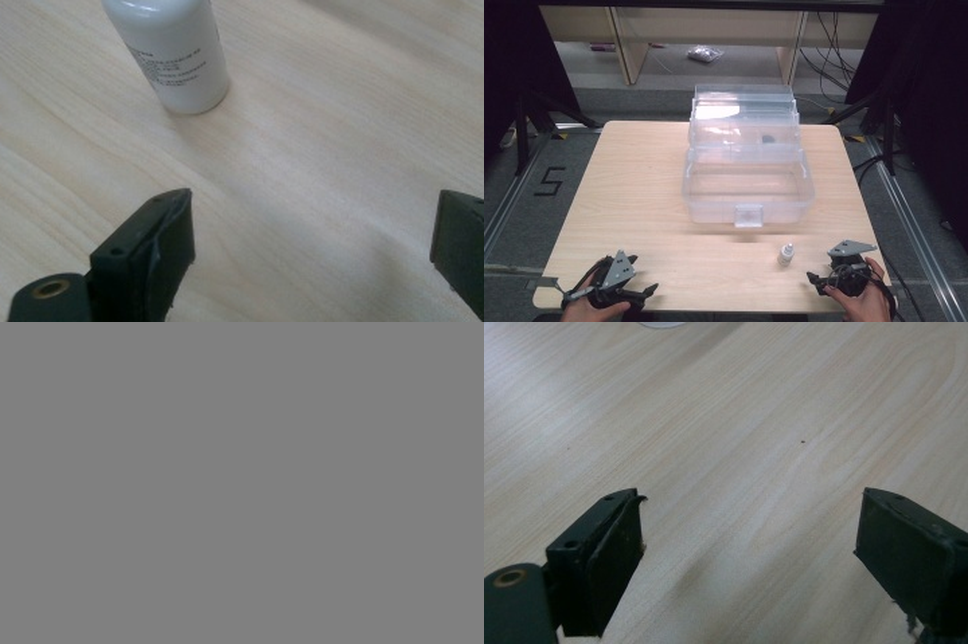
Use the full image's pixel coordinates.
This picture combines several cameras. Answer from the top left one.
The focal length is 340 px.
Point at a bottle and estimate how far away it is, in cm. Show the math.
Position in the image: (178, 58)
Opposite edges: (136, 60), (219, 39)
Span in the image = sqrt((219 - 136)**2 + (60 - 39)**2) = 86 px
Actual span ~ 2.7 cm
Depth = focal length * actual span / span in the image = 340 * 2.7 / 86 = 10.7 cm
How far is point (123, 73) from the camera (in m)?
0.146
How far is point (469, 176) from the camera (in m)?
0.129
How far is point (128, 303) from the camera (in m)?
0.063
